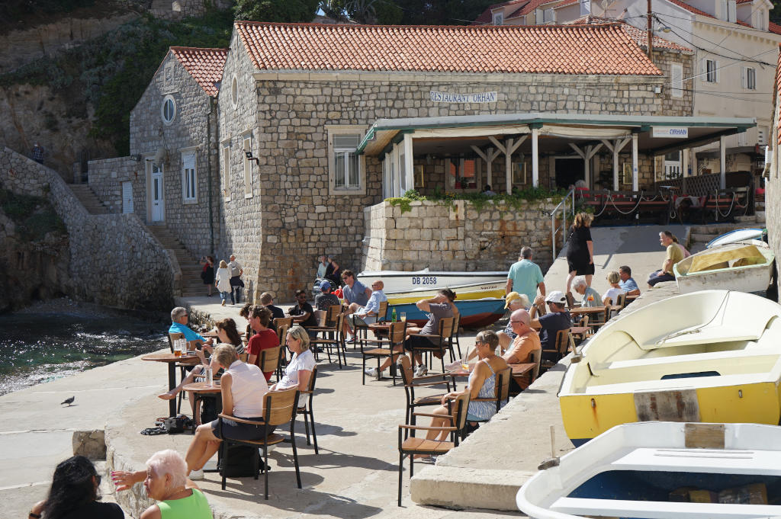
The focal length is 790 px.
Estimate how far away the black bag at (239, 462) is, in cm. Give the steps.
Endpoints: (217, 462), (261, 462)
Real size ~ 36.7 cm
Size in pixels = 261 - 217 = 44 px
Depth = focal length * real size / size in pixels = 790 * 36.7 / 44 = 658.9 cm
